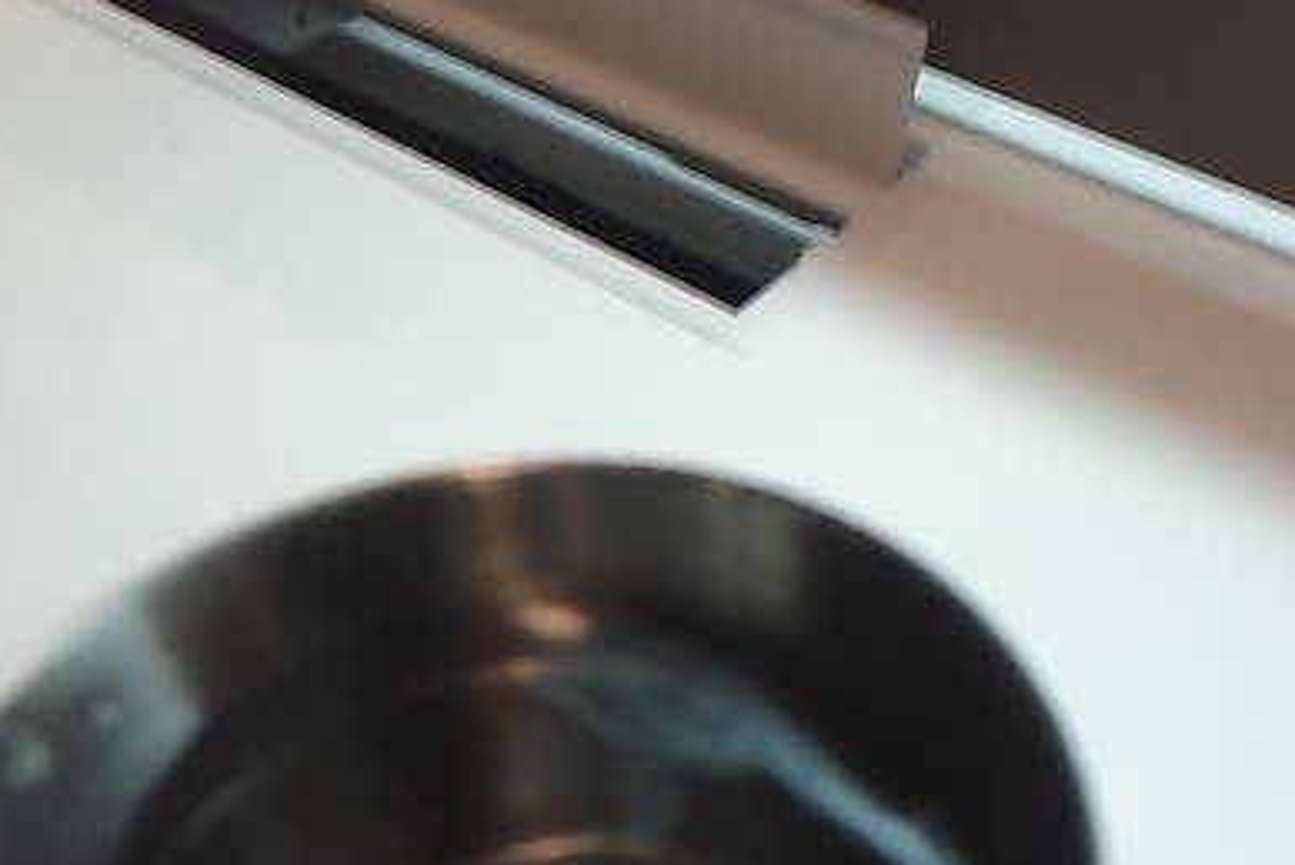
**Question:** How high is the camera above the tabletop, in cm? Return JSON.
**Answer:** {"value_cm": 28.3}

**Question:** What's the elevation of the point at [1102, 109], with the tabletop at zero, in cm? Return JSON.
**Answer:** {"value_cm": 3.4}

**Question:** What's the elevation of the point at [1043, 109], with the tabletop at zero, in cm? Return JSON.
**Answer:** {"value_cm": 2.6}

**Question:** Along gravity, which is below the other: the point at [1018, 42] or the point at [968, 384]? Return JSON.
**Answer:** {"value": "point at [968, 384]"}

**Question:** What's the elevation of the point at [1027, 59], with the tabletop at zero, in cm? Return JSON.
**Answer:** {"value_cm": 4.1}

